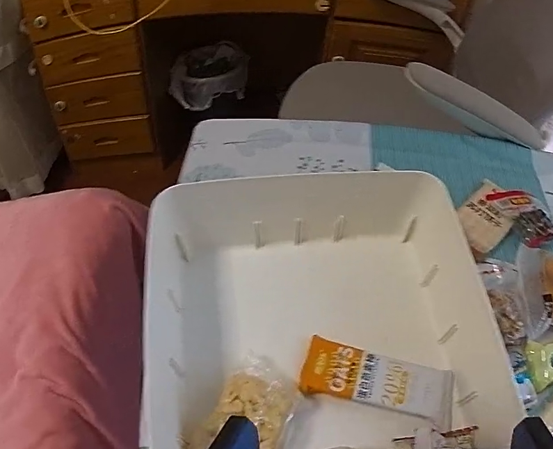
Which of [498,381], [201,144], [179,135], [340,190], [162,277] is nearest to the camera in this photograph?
[498,381]

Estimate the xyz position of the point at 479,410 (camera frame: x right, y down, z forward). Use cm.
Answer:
(15.6, 14.3, 28.2)

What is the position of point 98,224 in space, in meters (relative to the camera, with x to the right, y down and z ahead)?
(-0.270, -0.012, 0.610)

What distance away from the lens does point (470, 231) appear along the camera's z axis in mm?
420

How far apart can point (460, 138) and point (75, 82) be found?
1090mm

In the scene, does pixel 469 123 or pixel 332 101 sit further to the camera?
pixel 332 101

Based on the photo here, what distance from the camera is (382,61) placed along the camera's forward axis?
111.5 cm

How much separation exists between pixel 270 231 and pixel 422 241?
0.476 ft

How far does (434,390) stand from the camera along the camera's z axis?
310mm

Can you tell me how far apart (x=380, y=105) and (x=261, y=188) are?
0.64 m

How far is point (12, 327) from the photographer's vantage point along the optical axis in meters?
0.50

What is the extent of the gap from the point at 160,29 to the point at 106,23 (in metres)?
0.23

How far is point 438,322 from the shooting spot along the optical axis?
357mm

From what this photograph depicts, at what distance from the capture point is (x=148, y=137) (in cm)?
133.1

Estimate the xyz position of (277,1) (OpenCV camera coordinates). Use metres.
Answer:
(-0.030, -0.566, 0.984)

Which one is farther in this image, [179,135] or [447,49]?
[179,135]

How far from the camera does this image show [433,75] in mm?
501

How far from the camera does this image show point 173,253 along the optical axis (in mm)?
372

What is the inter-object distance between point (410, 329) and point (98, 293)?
425mm

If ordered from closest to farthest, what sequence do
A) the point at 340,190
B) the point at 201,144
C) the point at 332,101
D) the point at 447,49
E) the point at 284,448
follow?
1. the point at 284,448
2. the point at 340,190
3. the point at 201,144
4. the point at 332,101
5. the point at 447,49

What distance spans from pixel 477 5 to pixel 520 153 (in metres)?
0.64

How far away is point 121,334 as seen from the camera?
0.59 meters
